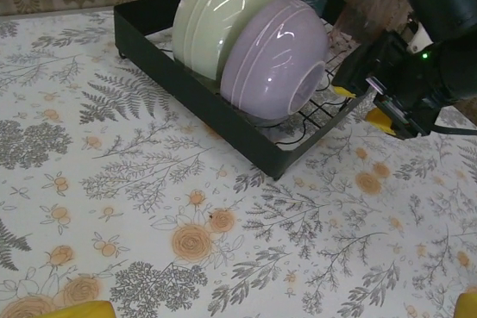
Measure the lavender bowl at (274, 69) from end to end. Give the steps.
True span ≈ 13.0 cm
Edge pixels: (248, 113), (309, 6)
Span in the image = √((309 - 248)² + (113 - 6)²) = 123 px
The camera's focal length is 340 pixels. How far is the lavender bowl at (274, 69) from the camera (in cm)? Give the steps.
Distance = focal length × true span / span in the image = 340 × 13.0 / 123 = 35.9 cm
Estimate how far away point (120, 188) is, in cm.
35.5
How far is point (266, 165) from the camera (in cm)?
39.0
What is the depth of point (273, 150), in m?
0.36
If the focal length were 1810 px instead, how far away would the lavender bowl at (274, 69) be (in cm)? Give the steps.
Distance = focal length × true span / span in the image = 1810 × 13.0 / 123 = 191.3 cm
